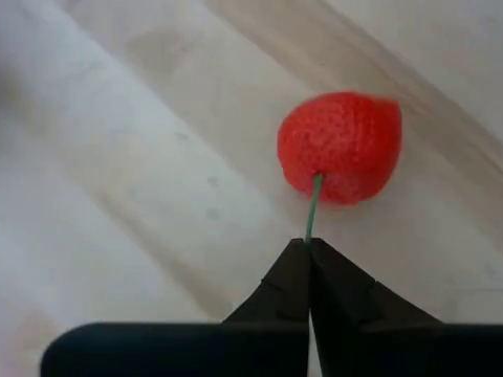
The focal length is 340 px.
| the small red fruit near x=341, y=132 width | 3.9 cm |
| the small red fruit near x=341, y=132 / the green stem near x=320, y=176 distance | 1.5 cm |
